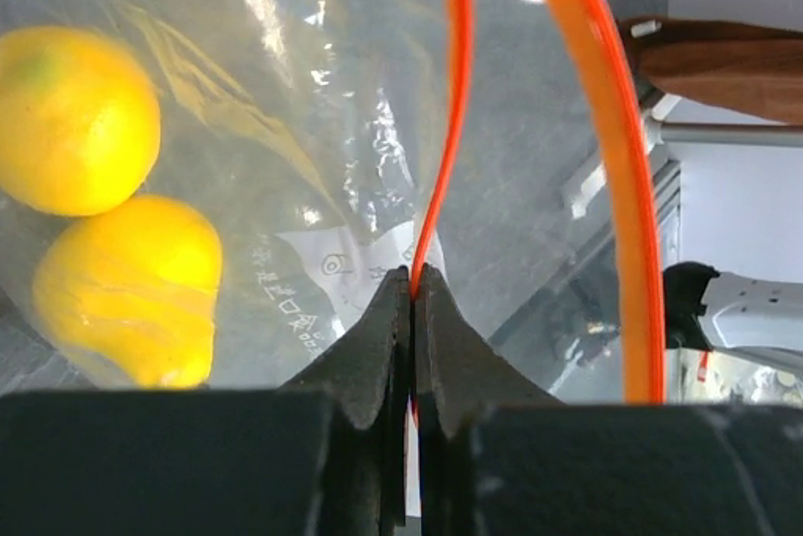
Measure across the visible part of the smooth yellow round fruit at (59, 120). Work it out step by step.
Physical size ≈ 7.1 cm
Endpoints: (59, 27), (59, 214)
Size in the image = 214 - 27 = 187 px
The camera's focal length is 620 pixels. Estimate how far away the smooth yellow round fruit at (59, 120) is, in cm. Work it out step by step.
Distance from the camera = focal length * physical size / size in the image = 620 * 7.1 / 187 = 23.5 cm
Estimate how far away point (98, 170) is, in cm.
23.0
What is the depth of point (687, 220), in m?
0.958
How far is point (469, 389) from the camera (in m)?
0.080
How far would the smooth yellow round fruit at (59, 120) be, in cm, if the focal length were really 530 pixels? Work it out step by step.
Distance from the camera = focal length * physical size / size in the image = 530 * 7.1 / 187 = 20.1 cm
